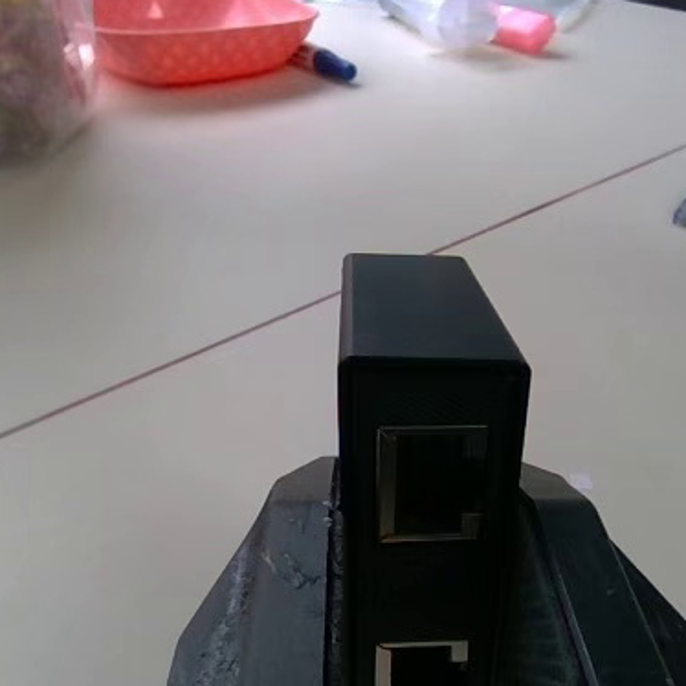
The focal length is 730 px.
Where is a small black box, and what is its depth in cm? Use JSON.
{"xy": [435, 375], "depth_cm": 7.6}
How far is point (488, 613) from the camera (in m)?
0.08
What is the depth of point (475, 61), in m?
0.45
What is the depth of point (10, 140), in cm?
28.7
